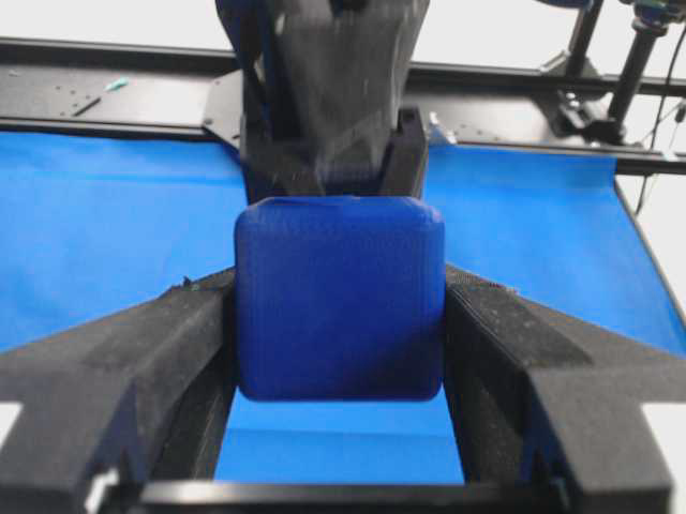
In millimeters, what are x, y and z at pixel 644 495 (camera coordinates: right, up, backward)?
(33, -26, -72)

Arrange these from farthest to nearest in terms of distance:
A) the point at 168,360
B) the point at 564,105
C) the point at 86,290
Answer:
1. the point at 564,105
2. the point at 86,290
3. the point at 168,360

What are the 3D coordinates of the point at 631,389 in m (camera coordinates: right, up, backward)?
(0.039, -0.018, -0.088)

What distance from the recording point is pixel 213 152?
0.65m

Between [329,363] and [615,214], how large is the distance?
56.9cm

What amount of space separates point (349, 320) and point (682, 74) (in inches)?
34.81

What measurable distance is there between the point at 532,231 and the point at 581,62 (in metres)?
0.30

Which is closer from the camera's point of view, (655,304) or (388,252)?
(388,252)

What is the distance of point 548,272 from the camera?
1.867 ft

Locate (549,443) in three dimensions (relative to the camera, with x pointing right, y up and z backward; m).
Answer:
(0.026, -0.023, -0.083)

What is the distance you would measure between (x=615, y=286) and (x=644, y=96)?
37.4 cm

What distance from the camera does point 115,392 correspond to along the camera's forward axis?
0.09 metres

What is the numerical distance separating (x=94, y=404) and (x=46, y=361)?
0.057ft

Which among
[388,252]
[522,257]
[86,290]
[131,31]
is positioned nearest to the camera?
[388,252]

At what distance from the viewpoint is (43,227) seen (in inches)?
22.39

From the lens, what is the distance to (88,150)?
64.4 centimetres

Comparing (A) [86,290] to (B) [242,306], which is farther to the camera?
(A) [86,290]

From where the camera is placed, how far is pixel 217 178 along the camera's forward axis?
0.63 m

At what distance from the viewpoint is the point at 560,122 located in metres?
0.76

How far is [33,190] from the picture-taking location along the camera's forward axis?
0.60 meters

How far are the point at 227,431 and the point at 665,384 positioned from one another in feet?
1.24

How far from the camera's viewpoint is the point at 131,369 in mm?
93

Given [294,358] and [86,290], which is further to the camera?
[86,290]
